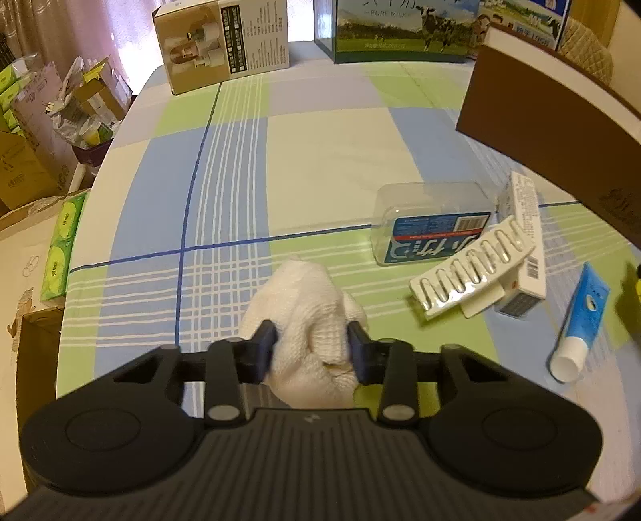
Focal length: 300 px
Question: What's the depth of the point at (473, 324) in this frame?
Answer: Around 19.1 cm.

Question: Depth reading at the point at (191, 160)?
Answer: 28.5 cm, roughly.

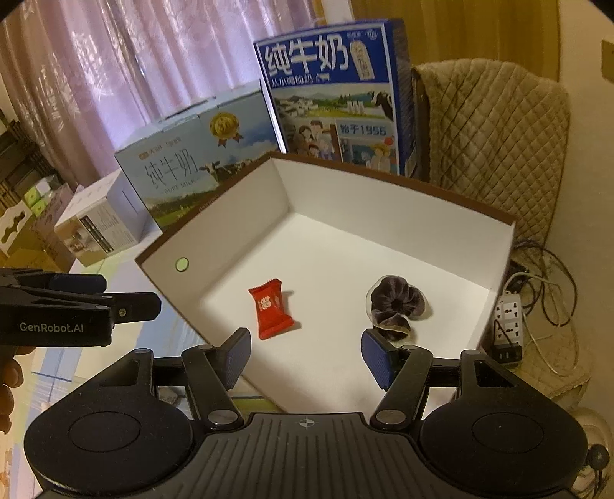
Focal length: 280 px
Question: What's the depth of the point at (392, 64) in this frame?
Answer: Around 29.9 cm.

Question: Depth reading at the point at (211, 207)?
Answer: 36.4 cm, roughly.

